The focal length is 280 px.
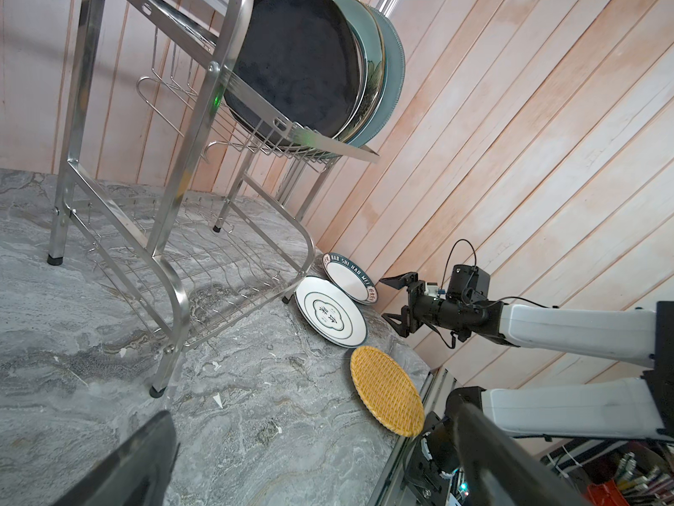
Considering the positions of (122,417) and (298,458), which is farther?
(298,458)

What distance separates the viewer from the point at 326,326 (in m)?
0.620

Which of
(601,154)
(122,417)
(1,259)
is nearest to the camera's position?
(122,417)

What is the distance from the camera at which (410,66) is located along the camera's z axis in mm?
827

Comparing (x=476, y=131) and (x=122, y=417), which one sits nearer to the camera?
(x=122, y=417)

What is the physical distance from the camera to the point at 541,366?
0.726 meters

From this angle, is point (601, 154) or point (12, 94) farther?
point (601, 154)

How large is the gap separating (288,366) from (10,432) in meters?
0.328

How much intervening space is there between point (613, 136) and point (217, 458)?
91.2 cm

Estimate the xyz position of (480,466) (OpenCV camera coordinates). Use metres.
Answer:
(0.040, 0.056, 0.081)

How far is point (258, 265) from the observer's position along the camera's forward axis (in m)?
0.643

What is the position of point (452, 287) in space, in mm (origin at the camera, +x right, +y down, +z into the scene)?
(232, 67, 598)

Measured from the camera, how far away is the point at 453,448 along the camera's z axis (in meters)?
0.480

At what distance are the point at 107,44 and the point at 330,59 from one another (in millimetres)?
410

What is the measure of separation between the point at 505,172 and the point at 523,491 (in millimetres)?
805

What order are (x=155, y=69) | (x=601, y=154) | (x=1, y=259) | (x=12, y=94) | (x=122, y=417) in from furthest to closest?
1. (x=601, y=154)
2. (x=155, y=69)
3. (x=12, y=94)
4. (x=1, y=259)
5. (x=122, y=417)

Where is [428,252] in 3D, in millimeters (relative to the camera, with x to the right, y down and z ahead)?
(256, 2, 833)

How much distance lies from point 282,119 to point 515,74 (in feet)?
2.475

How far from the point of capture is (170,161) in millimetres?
657

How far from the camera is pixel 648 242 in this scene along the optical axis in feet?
2.083

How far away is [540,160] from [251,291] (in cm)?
71.8

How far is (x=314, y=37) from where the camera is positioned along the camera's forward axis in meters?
0.336

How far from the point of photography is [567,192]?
27.19 inches
